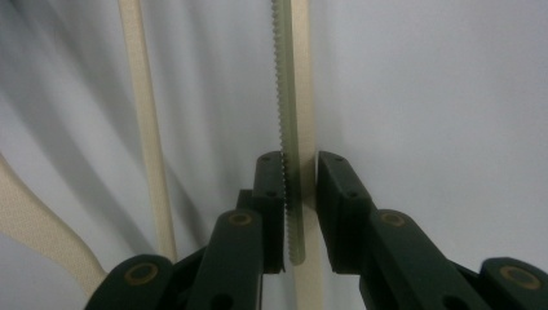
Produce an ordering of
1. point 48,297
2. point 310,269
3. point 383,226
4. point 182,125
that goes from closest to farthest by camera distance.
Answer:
point 383,226 → point 310,269 → point 182,125 → point 48,297

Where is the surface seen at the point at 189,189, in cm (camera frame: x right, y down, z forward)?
(-4.0, 1.6, 13.5)

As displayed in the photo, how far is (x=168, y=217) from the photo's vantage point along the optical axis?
133 millimetres

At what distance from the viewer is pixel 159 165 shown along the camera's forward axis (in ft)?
0.397

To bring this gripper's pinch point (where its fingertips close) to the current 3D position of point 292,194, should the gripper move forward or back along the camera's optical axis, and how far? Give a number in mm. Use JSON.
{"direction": "back", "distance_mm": 19}

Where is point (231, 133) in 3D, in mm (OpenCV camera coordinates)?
(-18, -9, 124)

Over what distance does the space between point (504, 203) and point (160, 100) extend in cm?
15.4

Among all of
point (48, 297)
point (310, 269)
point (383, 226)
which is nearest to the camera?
point (383, 226)

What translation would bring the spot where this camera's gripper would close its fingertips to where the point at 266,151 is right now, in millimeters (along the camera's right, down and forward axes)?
(-12, -8, 12)

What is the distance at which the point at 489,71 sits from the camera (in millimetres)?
105

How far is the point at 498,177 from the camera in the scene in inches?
4.55

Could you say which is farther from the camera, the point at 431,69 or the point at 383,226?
the point at 431,69

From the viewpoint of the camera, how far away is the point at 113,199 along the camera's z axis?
0.465ft

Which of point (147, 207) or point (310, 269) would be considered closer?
point (310, 269)

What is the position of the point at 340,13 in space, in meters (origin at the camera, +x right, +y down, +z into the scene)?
(0.025, -0.053, 0.106)

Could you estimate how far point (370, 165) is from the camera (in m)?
0.121

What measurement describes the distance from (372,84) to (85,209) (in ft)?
0.500

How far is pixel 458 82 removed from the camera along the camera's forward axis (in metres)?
0.107

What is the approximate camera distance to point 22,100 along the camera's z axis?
0.132 meters

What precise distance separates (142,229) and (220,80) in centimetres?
8.7

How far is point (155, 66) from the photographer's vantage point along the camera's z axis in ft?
0.390

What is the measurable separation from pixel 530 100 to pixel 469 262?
0.074 m

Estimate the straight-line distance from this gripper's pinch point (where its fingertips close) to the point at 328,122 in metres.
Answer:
0.025

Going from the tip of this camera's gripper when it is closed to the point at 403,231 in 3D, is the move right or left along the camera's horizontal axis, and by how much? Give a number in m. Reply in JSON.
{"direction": "right", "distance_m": 0.020}

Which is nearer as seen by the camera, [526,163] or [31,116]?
[526,163]

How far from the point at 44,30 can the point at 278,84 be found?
0.107 m

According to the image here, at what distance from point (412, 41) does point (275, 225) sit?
8.7 cm
